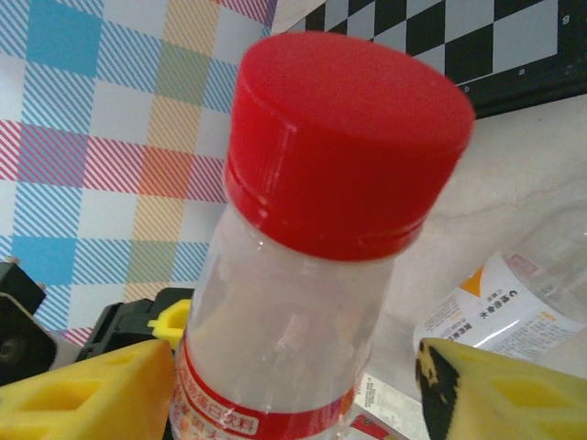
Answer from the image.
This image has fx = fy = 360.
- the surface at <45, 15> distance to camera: 20 inches
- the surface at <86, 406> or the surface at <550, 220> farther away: the surface at <550, 220>
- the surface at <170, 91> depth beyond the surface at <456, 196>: 11 inches
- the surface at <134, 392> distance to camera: 3 inches
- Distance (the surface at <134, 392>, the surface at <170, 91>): 25 inches
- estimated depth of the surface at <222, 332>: 3 inches
